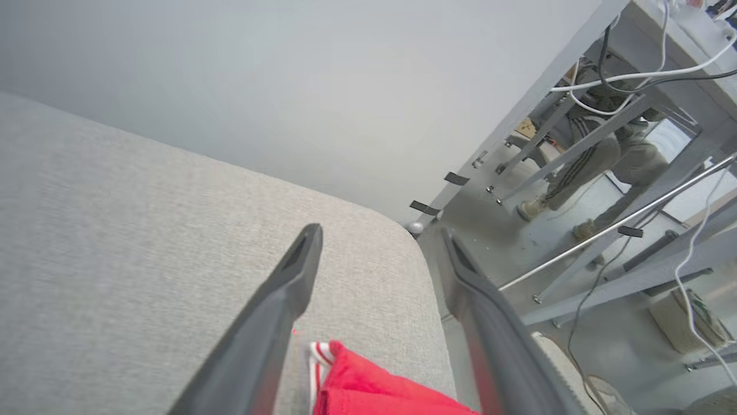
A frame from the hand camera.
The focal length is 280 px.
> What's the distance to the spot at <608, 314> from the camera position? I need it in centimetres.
145.0 centimetres.
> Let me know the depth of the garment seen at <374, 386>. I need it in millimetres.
217 millimetres.
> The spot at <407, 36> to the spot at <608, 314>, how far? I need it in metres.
1.816 metres.
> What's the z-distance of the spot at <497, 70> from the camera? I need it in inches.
15.8 inches.
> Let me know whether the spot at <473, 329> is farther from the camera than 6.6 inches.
No.
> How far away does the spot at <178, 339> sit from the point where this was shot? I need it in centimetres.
19.7 centimetres.
